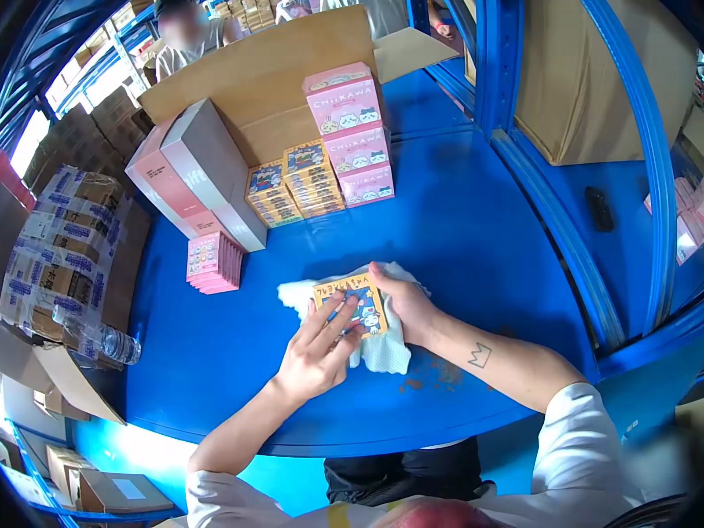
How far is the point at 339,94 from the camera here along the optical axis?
0.989ft

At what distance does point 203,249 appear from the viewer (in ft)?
1.378

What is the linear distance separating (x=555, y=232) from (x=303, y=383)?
0.478 meters

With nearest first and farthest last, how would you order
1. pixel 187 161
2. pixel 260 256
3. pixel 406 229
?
1. pixel 187 161
2. pixel 406 229
3. pixel 260 256

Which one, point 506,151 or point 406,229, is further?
point 506,151

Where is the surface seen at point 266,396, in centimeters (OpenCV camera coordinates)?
(-11.0, 17.4, 31.0)

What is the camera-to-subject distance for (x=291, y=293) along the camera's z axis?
37.0 cm

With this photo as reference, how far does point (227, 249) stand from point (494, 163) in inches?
22.47

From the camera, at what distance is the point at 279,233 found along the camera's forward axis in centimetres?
51.4

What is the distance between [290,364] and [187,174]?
11.48 inches

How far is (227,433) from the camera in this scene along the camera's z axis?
0.287 metres

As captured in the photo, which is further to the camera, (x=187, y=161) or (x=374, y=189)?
(x=374, y=189)

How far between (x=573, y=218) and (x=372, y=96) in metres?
0.427

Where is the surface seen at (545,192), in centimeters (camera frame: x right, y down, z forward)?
(38.9, -13.8, 42.6)

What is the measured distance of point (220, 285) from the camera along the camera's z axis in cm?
42.7

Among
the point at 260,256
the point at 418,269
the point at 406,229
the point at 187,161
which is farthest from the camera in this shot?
the point at 260,256

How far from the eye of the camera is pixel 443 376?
0.331 metres

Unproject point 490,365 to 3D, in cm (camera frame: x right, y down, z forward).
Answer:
(16.5, 12.4, 27.8)

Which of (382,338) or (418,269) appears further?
(418,269)

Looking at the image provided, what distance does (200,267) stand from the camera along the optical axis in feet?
1.343

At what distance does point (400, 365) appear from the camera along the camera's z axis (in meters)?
0.344

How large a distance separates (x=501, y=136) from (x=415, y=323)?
518 mm

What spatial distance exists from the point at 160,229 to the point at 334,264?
542 millimetres
